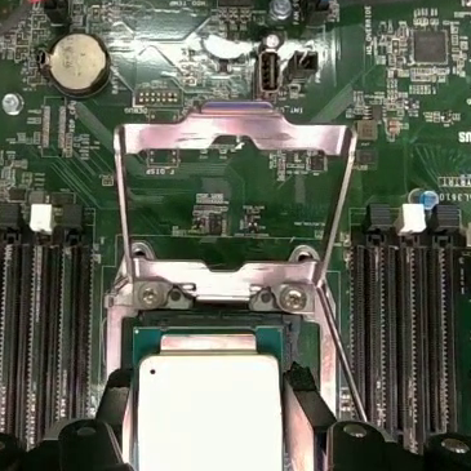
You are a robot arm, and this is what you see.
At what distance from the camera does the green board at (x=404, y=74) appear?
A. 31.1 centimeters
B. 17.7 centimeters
B.

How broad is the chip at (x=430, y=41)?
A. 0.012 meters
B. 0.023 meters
A.

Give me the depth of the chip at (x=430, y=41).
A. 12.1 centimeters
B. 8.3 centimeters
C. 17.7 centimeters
C.

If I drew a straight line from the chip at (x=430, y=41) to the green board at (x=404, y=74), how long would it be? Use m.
0.015 meters.

